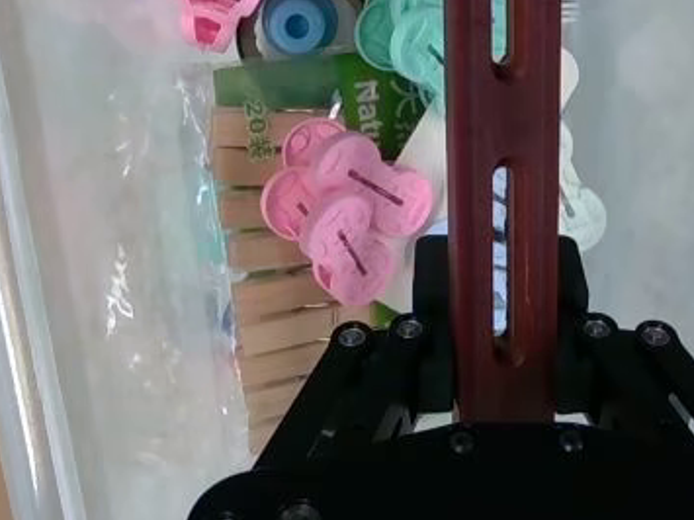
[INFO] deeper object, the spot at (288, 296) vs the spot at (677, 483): spot at (288, 296)
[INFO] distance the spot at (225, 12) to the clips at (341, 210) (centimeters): 8
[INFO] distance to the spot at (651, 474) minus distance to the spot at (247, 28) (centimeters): -16
